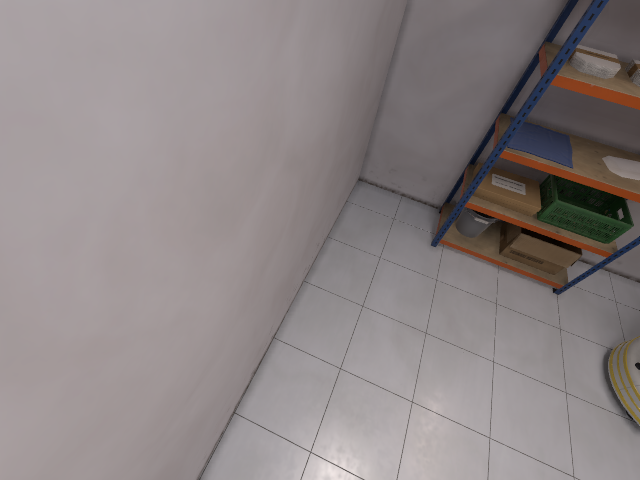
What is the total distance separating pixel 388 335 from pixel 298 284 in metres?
0.603

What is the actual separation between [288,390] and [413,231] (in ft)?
4.613

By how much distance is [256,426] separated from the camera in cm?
144.1

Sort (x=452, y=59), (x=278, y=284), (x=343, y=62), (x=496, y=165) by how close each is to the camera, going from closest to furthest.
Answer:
(x=343, y=62) < (x=278, y=284) < (x=452, y=59) < (x=496, y=165)

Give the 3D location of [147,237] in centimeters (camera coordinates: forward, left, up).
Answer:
(44.4, 25.0, 0.4)

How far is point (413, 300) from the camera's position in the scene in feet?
6.361

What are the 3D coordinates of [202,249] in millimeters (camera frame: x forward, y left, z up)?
(603, 232, -19)

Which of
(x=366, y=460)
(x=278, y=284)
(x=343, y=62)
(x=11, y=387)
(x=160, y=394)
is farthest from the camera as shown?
(x=366, y=460)

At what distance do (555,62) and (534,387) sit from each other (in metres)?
1.616

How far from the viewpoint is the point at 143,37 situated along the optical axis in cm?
32.2

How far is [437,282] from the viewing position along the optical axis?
2.041m

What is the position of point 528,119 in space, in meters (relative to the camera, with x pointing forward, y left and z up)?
(1.764, -1.203, 0.695)

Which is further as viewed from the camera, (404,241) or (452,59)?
(404,241)

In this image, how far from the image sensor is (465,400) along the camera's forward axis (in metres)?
1.612

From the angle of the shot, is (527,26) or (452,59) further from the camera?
(452,59)

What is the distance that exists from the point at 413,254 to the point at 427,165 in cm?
65.9

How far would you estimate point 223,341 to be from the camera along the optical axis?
36.66 inches

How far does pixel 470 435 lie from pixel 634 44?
198.1 cm

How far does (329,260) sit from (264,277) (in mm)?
1006

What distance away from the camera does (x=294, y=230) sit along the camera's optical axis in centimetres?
122.3

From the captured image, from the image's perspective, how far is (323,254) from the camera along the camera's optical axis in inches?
81.77

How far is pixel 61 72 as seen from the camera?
0.868 feet

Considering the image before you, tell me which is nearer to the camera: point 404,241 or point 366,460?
point 366,460
